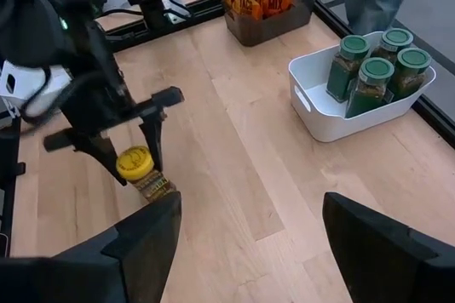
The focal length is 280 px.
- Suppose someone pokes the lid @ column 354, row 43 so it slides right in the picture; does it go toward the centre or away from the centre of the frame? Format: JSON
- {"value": "away from the centre"}
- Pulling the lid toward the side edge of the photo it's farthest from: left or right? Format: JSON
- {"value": "left"}
